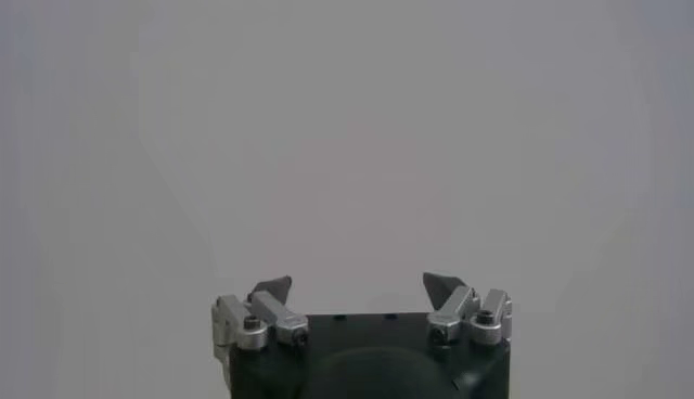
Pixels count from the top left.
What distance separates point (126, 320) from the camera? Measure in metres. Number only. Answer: 0.427
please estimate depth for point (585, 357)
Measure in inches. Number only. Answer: 14.5
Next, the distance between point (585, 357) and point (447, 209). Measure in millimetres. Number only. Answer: 207
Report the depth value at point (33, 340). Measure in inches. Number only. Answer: 16.9
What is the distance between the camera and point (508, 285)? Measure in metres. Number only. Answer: 0.389
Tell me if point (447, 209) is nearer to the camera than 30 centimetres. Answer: Nope
